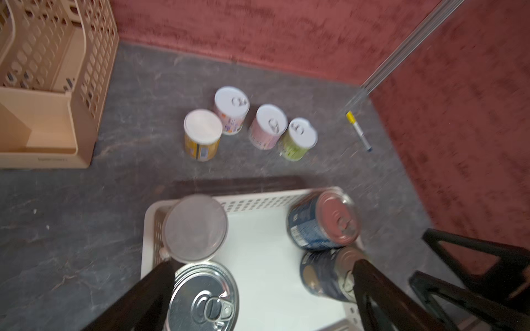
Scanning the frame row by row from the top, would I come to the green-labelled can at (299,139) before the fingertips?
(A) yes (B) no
(A) yes
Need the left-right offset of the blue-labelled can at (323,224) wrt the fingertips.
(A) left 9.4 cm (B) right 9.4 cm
(B) right 9.4 cm
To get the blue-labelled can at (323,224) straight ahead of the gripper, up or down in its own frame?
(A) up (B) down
(B) down
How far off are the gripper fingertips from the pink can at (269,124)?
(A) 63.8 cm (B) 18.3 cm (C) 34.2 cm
(C) 34.2 cm
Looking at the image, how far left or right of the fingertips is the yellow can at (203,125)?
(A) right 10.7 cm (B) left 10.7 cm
(B) left 10.7 cm
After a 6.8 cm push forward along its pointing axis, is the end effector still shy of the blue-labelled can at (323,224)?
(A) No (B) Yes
(B) Yes
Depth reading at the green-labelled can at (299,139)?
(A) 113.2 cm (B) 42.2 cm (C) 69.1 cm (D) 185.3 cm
(B) 42.2 cm
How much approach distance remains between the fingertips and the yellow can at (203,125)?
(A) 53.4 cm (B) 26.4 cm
(B) 26.4 cm
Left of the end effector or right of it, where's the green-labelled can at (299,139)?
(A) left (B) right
(B) right
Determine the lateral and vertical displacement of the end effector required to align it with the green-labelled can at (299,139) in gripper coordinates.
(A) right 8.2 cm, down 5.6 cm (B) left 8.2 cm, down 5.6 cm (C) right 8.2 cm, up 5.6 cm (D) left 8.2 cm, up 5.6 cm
(A) right 8.2 cm, down 5.6 cm
